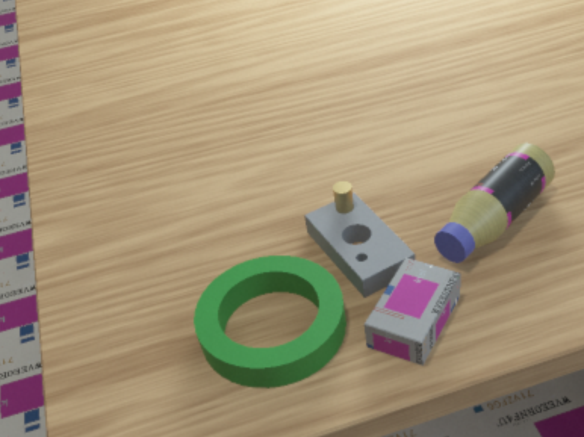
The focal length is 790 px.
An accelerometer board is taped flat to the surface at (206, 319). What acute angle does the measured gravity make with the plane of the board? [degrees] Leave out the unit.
90
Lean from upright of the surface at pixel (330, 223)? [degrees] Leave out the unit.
90
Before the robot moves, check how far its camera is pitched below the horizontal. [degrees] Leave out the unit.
41
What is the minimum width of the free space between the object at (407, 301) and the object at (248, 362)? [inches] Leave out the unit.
0.8
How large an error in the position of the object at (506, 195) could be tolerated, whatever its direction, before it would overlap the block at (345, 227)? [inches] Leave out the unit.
0.8
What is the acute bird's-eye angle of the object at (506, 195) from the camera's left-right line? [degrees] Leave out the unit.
47
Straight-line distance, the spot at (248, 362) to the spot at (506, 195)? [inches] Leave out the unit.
9.6
